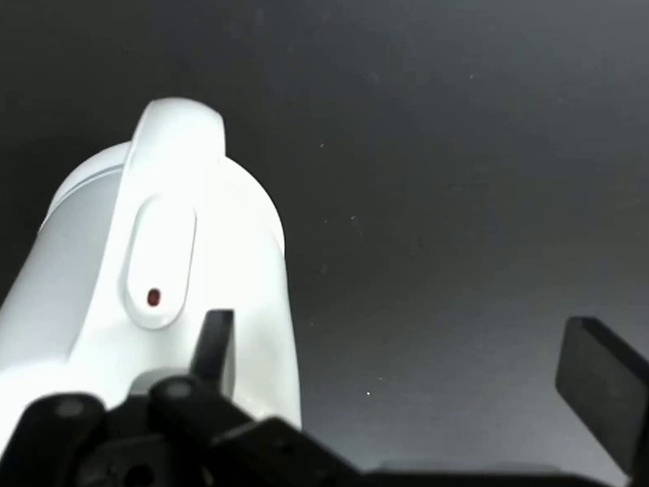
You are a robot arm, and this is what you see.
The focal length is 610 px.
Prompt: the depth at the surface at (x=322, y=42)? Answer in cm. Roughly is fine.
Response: 31 centimeters

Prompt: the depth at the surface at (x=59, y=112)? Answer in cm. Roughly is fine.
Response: 31 centimeters

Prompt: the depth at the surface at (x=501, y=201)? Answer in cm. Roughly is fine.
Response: 38 centimeters

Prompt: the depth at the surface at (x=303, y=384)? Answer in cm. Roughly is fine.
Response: 42 centimeters

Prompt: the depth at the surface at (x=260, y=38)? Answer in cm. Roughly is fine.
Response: 31 centimeters

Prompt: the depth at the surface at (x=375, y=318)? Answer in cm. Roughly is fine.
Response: 41 centimeters

